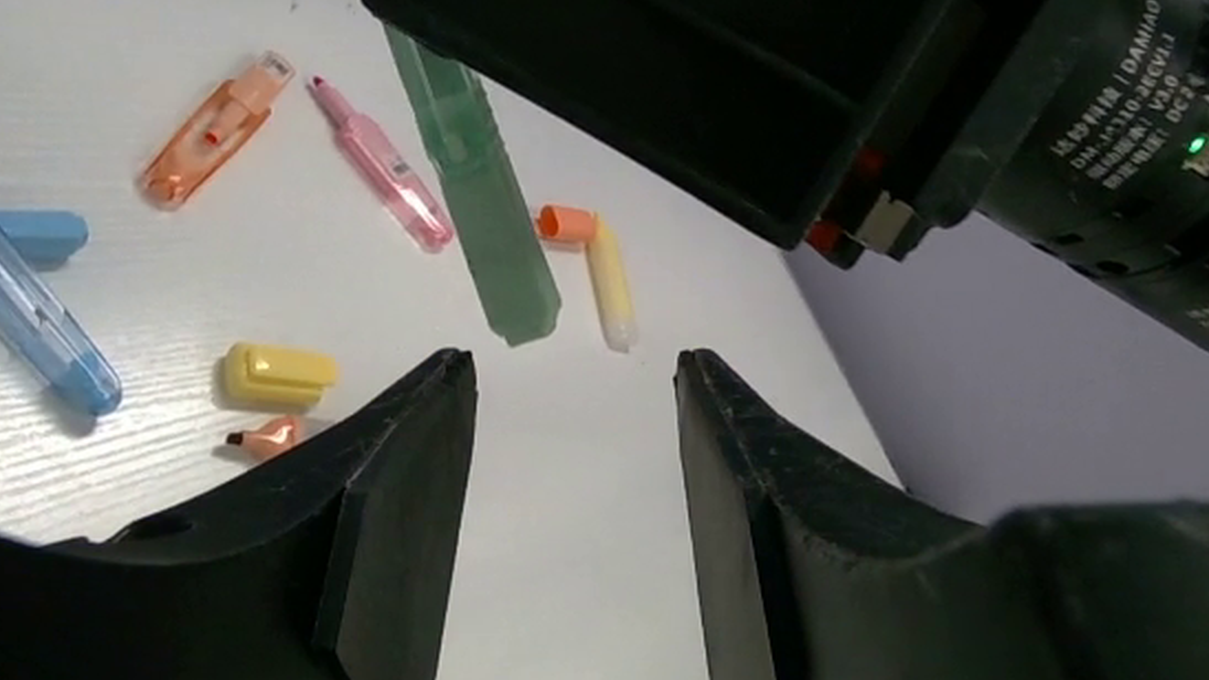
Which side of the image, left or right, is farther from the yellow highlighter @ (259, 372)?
right

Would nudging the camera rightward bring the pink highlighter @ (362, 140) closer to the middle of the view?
no

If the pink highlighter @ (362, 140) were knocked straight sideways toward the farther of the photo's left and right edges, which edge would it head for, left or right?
right

